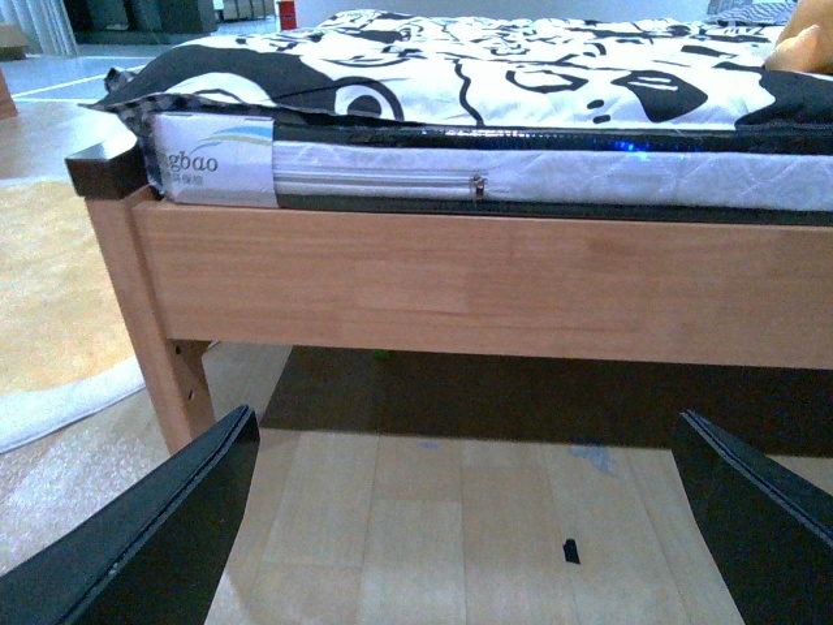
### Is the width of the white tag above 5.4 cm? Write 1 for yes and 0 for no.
1

